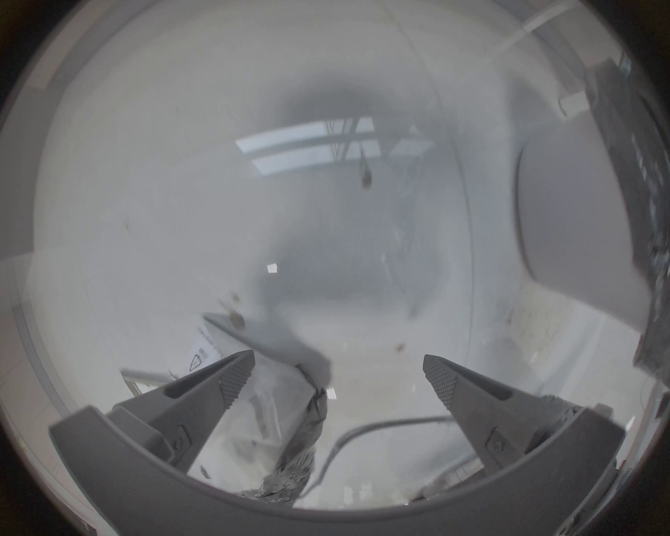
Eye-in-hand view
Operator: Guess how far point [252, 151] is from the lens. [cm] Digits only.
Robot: 10.9
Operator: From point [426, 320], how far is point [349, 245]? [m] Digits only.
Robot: 0.086
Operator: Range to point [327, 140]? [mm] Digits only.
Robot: 111
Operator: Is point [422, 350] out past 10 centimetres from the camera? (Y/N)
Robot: Y.
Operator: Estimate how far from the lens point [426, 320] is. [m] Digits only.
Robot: 0.132
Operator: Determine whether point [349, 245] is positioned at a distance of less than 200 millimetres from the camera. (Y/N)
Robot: Y.
